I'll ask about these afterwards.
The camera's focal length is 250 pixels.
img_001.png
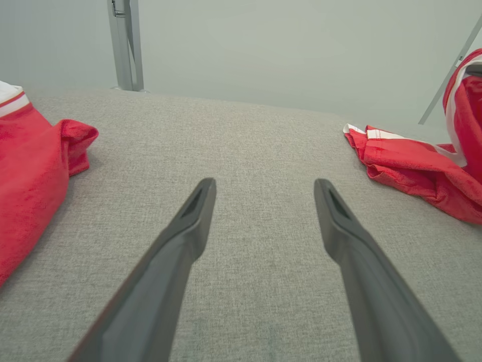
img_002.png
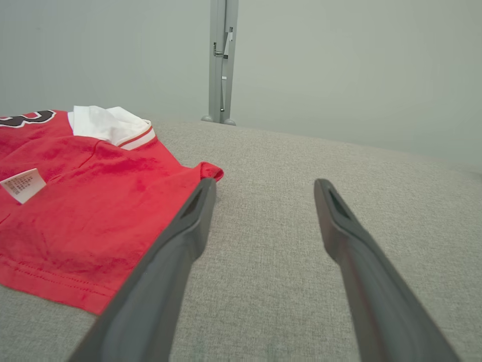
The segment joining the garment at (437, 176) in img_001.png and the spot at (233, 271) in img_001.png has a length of 9.6in.
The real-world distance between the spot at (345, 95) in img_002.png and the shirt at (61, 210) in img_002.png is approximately 26.8in.
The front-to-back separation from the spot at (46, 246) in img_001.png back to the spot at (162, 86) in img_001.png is 20.5in.
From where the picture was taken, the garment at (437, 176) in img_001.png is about 10.0in away.
